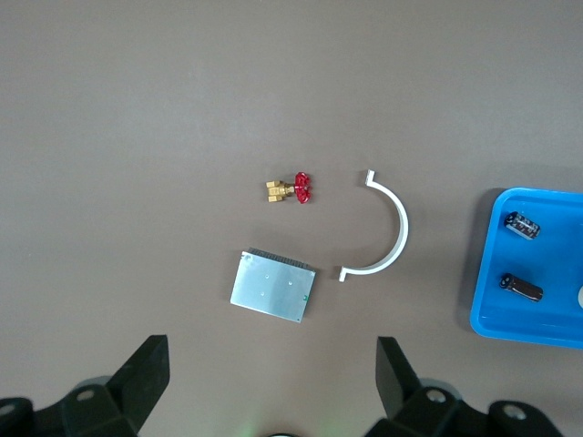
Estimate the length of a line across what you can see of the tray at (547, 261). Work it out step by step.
Actual size ~ 26.3 cm
Edges: (525, 340), (542, 189)
Size in pixels = sqrt((542 - 525)**2 + (340 - 189)**2) = 152 px
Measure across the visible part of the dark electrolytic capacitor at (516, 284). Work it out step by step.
Actual size ~ 7.2 cm
Edges: (501, 278), (542, 296)
Size in pixels = sqrt((542 - 501)**2 + (296 - 278)**2) = 45 px
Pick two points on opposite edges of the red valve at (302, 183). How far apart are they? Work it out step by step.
Actual size ~ 5.0 cm
Edges: (302, 172), (302, 203)
Size in pixels = 203 - 172 = 31 px
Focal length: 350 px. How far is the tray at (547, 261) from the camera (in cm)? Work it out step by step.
Distance = focal length * actual size / size in pixels = 350 * 26.3 / 152 = 60.6 cm
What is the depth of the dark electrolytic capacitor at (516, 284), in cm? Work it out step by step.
Distance = focal length * actual size / size in pixels = 350 * 7.2 / 45 = 56.0 cm
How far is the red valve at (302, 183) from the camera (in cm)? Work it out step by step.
Distance = focal length * actual size / size in pixels = 350 * 5.0 / 31 = 56.5 cm
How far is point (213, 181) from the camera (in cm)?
62.4
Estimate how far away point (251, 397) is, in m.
0.692
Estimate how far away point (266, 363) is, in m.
0.678
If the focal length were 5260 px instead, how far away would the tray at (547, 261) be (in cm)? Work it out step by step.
Distance = focal length * actual size / size in pixels = 5260 * 26.3 / 152 = 910.1 cm
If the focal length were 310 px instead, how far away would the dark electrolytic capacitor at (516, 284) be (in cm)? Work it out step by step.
Distance = focal length * actual size / size in pixels = 310 * 7.2 / 45 = 49.6 cm
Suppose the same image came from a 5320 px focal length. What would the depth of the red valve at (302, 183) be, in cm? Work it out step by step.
Distance = focal length * actual size / size in pixels = 5320 * 5.0 / 31 = 858.1 cm
